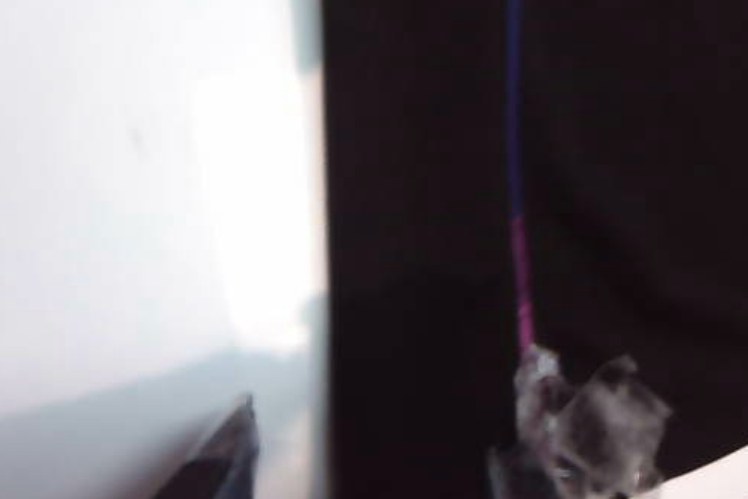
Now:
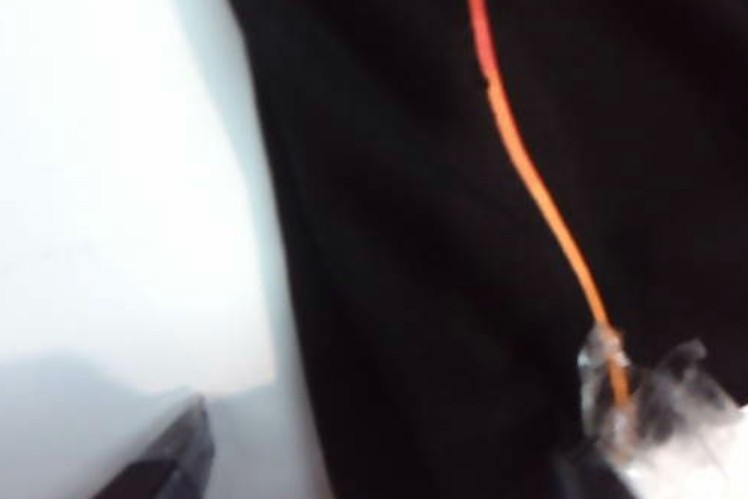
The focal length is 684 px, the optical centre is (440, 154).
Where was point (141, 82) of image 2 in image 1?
out of view
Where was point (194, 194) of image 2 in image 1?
out of view
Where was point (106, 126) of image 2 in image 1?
out of view
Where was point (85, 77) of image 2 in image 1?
out of view
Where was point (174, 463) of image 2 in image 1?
on the gripper
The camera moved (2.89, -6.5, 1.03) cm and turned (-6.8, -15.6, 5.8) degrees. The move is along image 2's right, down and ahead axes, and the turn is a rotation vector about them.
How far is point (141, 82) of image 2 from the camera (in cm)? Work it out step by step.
In image 1: out of view, so can't triangulate
Depth ~ 9.6 cm
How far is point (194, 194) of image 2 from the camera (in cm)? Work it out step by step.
In image 1: out of view, so can't triangulate
Depth ~ 10.1 cm
